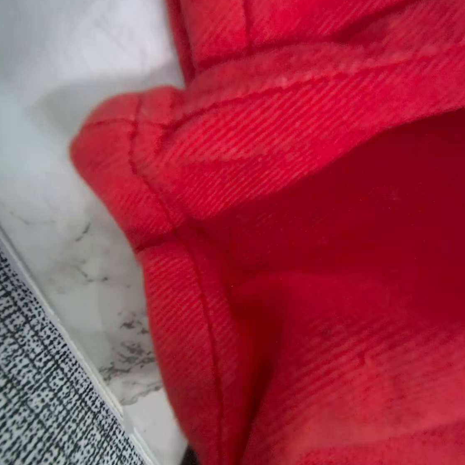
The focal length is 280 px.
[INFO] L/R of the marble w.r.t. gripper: Left.
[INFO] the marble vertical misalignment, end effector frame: Up by 9.5 cm.
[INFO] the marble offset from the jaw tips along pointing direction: 2.6 cm.
